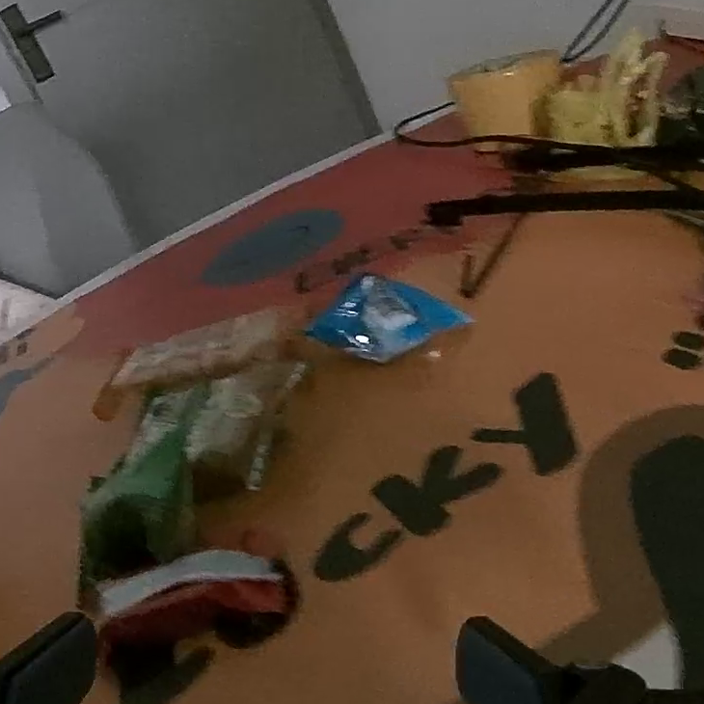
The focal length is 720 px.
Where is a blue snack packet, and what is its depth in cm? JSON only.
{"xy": [381, 318], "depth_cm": 26.7}
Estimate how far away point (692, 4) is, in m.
0.470
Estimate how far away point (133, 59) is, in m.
1.668
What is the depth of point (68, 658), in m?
0.120
